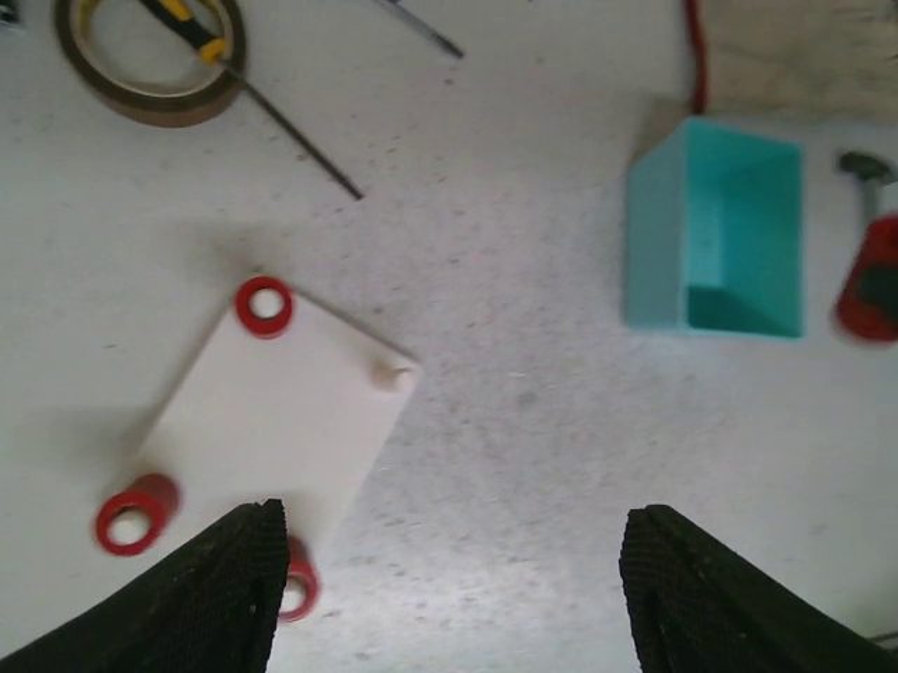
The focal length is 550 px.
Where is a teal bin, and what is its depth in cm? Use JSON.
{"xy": [716, 192], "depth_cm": 44.4}
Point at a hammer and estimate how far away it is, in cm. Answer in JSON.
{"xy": [872, 171], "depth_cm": 50.3}
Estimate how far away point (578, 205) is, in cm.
41.3
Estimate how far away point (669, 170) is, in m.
0.374
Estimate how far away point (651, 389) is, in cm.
42.2
